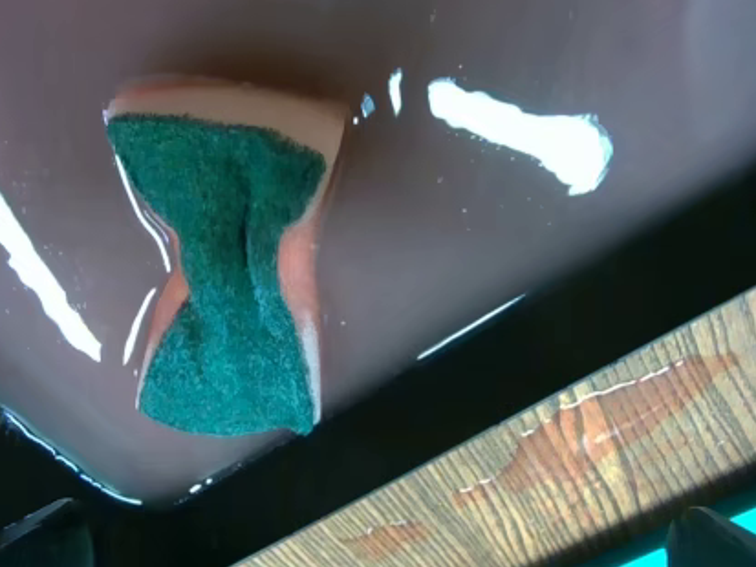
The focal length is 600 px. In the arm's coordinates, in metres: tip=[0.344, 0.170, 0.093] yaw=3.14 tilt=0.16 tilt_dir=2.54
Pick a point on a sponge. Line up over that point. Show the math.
Sponge: at (229, 178)
Where the gripper would land: (336, 272)
Offset right in the picture ≈ -0.024 m
Offset up in the picture ≈ 0.039 m
Picture right, in the arm's axes = (cos(yaw), sin(yaw)) = (cos(3.14), sin(3.14)) = (-1.000, 0.002)
Picture up, in the arm's axes = (-sin(yaw), cos(yaw)) = (-0.002, -1.000)
Move = offset right × picture right + offset up × picture up = -0.024 × (-1.000, 0.002) + 0.039 × (-0.002, -1.000) = (0.024, -0.039) m
Goal = tip + move = (0.344, 0.170) + (0.024, -0.039) = (0.368, 0.131) m
Length of the move = √(0.024² + (-0.039)²) = 0.046 m
Already lined up (within 0.02 m)? 0.046 ≥ 0.02, so no
